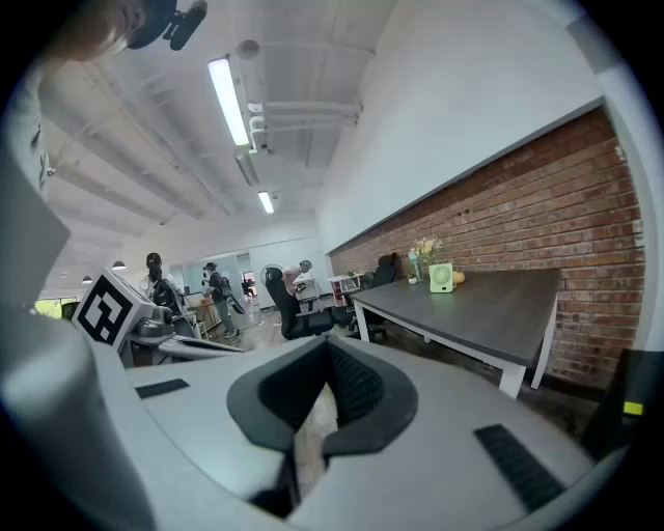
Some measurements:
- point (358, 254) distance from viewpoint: 301 centimeters.
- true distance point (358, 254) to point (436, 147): 228 centimeters.
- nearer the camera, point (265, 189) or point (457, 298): Point (457, 298).
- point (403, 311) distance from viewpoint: 69 centimeters.
